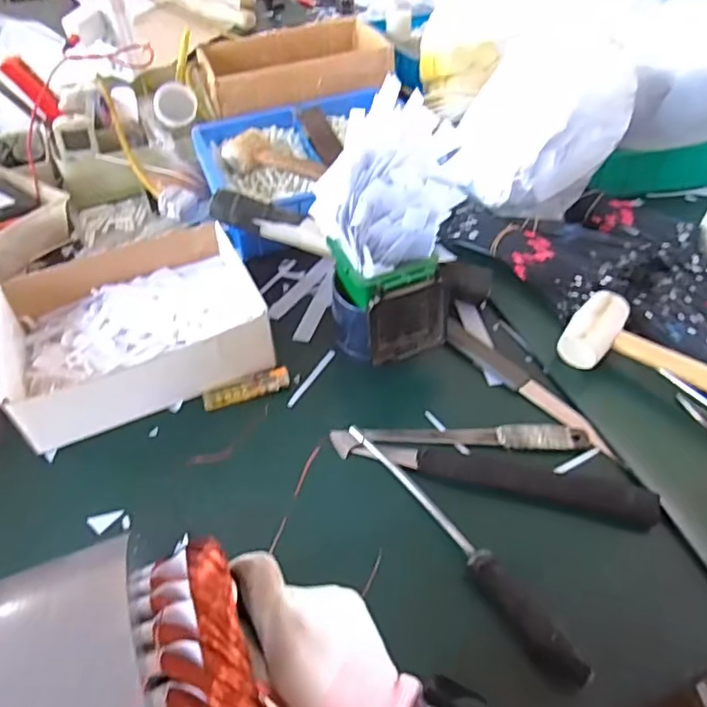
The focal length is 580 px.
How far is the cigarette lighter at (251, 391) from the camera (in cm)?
57.7
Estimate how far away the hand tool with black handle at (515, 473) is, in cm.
49.4
